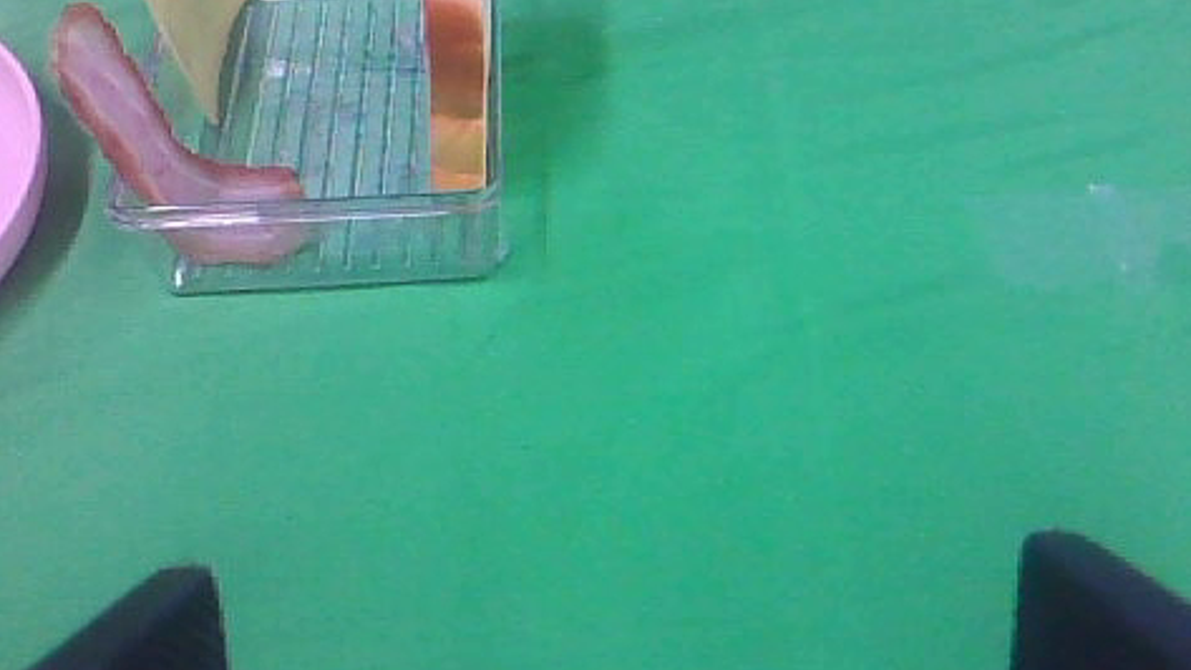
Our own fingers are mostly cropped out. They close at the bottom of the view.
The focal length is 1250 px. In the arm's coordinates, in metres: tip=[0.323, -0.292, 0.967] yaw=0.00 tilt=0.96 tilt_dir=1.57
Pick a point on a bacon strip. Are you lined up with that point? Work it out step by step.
Bacon strip: at (112, 102)
Spot straight below the gripper: below the picture
Gap right in the picture ~ -0.159 m
Gap up in the picture ~ 0.258 m
Picture right, in the arm's axes = (cos(yaw), sin(yaw)) = (cos(0.00), sin(0.00)) = (1.000, 0.000)
Picture up, in the arm's axes = (-sin(yaw), cos(yaw)) = (0.000, 1.000)
Move = gap right * picture right + gap up * picture up = -0.159 * (1.000, 0.000) + 0.258 * (0.000, 1.000) = (-0.159, 0.258) m
New position = tip + move = (0.323, -0.292) + (-0.159, 0.258) = (0.164, -0.034) m
Length of the move = sqrt((-0.159)**2 + 0.258**2) = 0.303 m
Lined up (within 0.02 m)? 0.303 >= 0.02, so no
